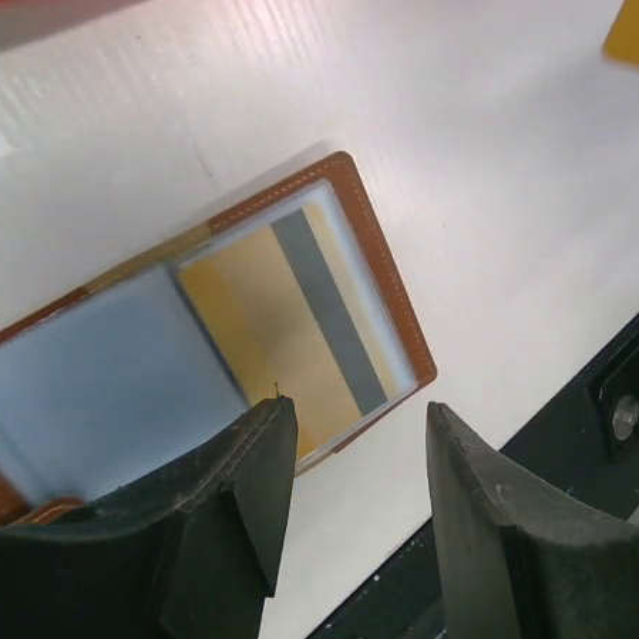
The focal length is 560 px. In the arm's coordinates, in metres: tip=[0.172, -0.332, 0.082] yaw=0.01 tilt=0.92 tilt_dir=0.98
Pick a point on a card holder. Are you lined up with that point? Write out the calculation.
Card holder: pixel (278, 298)
Going straight down, the gripper lands at: (260, 367)
Offset right in the image ≈ 0.006 m
Offset up in the image ≈ 0.024 m
Image right, in the arm's axes = (cos(yaw), sin(yaw)) = (cos(0.01), sin(0.01)) = (1.000, 0.010)
Image up, in the arm's axes = (-sin(yaw), cos(yaw)) = (-0.010, 1.000)
Move = offset right × image right + offset up × image up = 0.006 × (1.000, 0.010) + 0.024 × (-0.010, 1.000) = (0.006, 0.024) m
Target = tip + move = (0.172, -0.332) + (0.006, 0.024) = (0.178, -0.308) m
Distance to move = √(0.006² + 0.024²) = 0.025 m
Lined up (within 0.02 m)? 0.025 ≥ 0.02, so no
